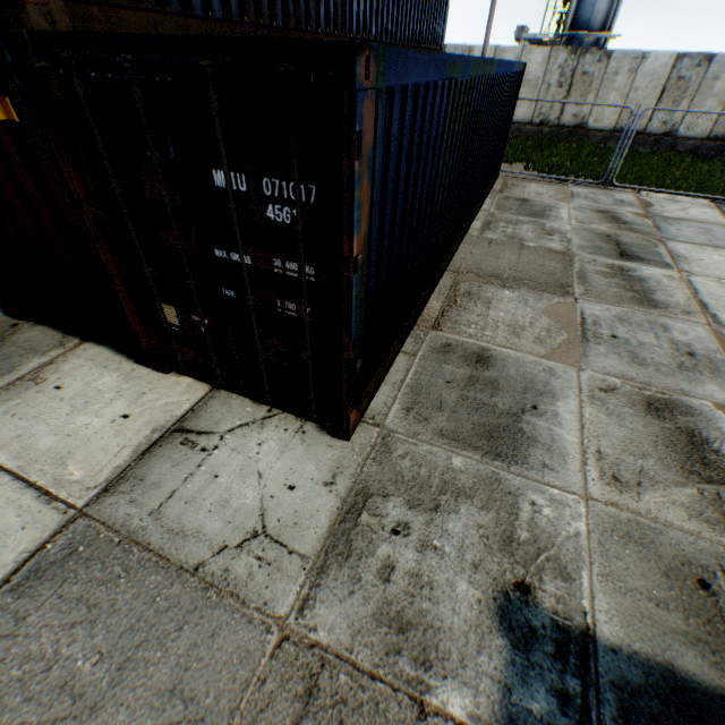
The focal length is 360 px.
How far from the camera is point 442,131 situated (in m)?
3.93

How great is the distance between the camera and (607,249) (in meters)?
7.77

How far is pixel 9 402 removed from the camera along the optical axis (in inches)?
153

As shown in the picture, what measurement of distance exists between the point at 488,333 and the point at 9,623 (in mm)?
5444

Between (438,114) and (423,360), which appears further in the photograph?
(423,360)

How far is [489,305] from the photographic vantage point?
580 cm

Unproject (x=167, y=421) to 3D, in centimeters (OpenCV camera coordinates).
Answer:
(-202, 62, 376)

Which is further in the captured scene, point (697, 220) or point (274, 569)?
point (697, 220)

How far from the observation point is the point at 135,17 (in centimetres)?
313

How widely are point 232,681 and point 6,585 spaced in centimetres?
181

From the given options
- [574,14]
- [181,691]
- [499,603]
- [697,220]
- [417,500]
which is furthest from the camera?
[574,14]

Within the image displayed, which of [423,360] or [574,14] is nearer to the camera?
[423,360]

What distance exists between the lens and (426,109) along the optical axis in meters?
3.15

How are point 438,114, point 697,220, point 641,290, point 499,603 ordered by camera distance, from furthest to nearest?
point 697,220, point 641,290, point 438,114, point 499,603

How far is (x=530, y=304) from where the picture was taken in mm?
5879

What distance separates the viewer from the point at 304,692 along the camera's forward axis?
2.20 meters

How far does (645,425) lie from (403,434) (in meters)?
2.67

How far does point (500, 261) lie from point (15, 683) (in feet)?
26.0

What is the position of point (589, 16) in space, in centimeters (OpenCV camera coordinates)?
(1698, -2587, 2709)

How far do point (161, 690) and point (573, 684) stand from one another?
253 cm

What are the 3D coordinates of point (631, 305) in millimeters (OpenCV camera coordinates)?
(4430, -942, 5969)

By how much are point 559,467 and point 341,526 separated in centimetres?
216

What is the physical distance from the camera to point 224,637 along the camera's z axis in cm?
239
